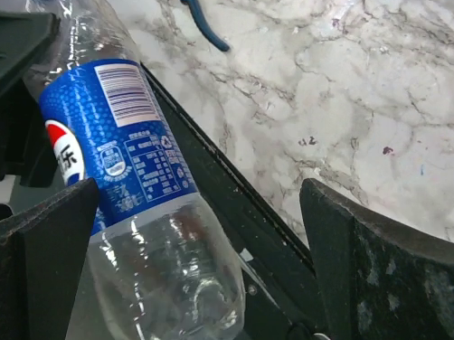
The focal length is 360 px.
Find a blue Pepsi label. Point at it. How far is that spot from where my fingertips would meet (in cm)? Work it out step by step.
Where the fingertips would meet: pixel (197, 183), depth ≈ 14.9 cm
Blue Pepsi label: pixel (109, 132), depth ≈ 16.1 cm
Ahead = object depth − fingertip depth = 16.1 − 14.9 = 1.2 cm
Right of the fingertips ≈ -4.0 cm
Down from the fingertips ≈ -2.2 cm
Total distance = √(ahead² + right² + down²) = √(1.2² + (-4.0)² + (-2.2)²) = 4.7 cm
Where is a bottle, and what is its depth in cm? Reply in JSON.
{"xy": [164, 261], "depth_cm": 15.3}
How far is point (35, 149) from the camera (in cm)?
24.6
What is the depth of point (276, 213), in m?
0.431
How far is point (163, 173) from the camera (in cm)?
16.7
